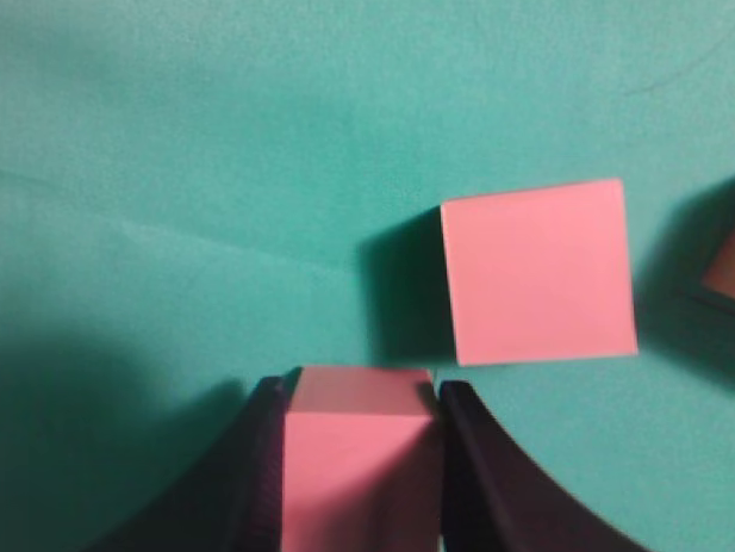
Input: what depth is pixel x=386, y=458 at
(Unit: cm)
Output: about 11.0 cm
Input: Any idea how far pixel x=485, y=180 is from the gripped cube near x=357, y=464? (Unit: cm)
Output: about 6.7 cm
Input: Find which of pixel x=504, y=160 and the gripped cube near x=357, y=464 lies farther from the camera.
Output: pixel x=504, y=160
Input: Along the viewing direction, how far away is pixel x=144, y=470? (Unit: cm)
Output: about 16.0 cm
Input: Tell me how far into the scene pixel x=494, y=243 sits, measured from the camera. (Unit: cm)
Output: about 10.6 cm
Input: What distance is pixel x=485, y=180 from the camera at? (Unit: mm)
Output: about 132 mm
